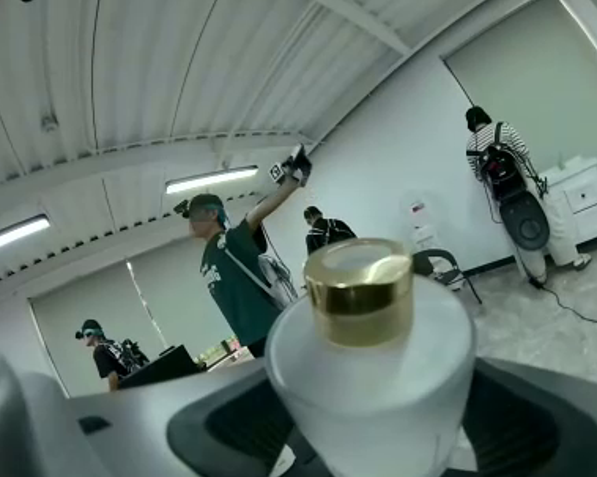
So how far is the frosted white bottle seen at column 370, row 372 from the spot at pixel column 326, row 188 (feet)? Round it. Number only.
12
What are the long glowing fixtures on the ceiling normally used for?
Lighting the room
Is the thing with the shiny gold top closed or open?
Closed
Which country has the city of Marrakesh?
Morocco
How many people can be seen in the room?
Four
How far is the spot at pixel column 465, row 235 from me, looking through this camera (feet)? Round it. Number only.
7
